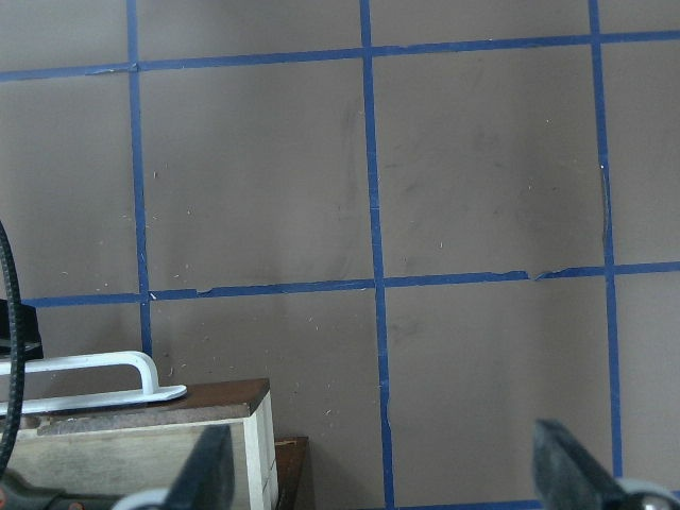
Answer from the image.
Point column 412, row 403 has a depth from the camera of 20.1 inches.
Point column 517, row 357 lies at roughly 20.1 inches from the camera.
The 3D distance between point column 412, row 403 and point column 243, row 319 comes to 7.7 inches.
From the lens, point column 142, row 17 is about 20.0 inches away.
